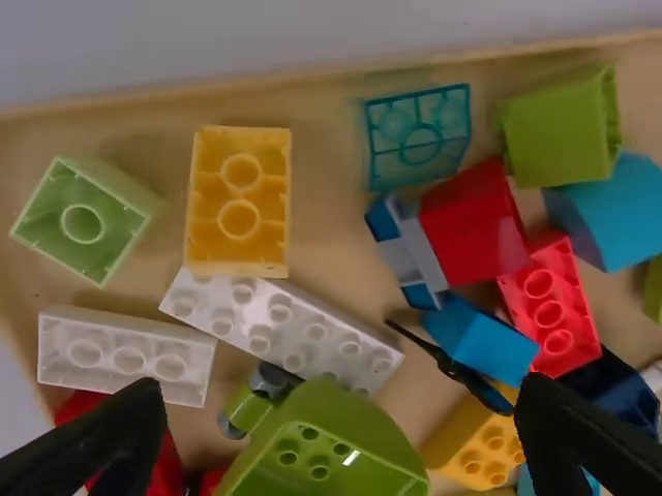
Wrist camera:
the loose yellow brick in-plane fingertip correction (cm; count right and down as positive) = -3.3, -2.1
the loose yellow brick forward distance from tips along the approach axis (cm) = 4.8
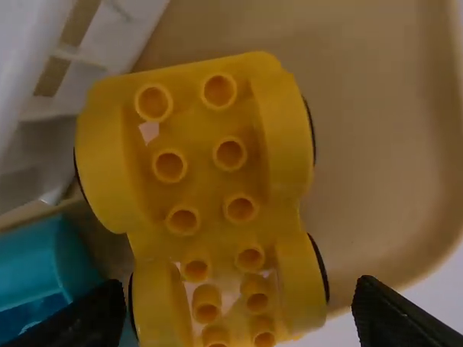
the teal block at (33, 261) in-plane fingertip correction (cm; count right and down as positive) = -6.1, -1.5
the wooden tray at (377, 115) forward distance from tips along the approach axis (cm) = 3.4
